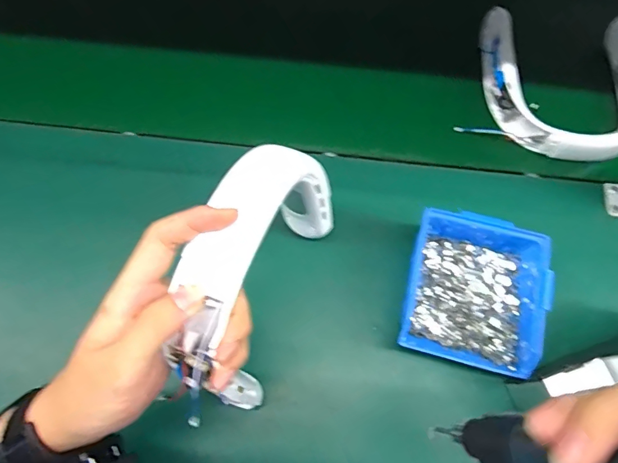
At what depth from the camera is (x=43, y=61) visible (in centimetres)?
60.6

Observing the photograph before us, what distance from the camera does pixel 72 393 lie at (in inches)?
10.05

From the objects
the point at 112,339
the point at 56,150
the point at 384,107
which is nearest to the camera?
the point at 112,339

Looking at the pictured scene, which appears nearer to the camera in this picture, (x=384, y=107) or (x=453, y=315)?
(x=453, y=315)

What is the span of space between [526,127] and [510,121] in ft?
0.07

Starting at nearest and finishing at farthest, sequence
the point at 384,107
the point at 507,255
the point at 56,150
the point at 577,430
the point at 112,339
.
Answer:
the point at 577,430 → the point at 112,339 → the point at 507,255 → the point at 56,150 → the point at 384,107

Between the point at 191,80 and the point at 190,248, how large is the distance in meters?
0.40

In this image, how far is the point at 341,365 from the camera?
17.39 inches

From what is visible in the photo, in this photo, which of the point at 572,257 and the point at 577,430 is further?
the point at 572,257

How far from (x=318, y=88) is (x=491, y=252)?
0.33 meters

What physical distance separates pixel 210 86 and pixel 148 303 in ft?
1.42

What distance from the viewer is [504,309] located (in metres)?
0.43

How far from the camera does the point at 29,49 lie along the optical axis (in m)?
0.61

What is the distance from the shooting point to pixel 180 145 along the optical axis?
0.53 meters

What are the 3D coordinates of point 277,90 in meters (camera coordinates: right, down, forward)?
(-0.045, -0.198, 0.610)

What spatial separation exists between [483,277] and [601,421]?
0.970 feet

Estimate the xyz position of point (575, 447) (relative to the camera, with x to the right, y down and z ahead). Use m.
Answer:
(0.098, 0.080, 0.160)

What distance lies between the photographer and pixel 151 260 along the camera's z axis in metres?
0.26

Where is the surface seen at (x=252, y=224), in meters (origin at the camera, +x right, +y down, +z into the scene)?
(-0.036, -0.004, 0.276)

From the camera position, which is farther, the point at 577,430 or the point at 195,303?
the point at 195,303

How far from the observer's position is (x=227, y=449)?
41.8 centimetres

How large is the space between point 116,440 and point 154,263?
0.15m

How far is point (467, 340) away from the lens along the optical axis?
1.361 ft
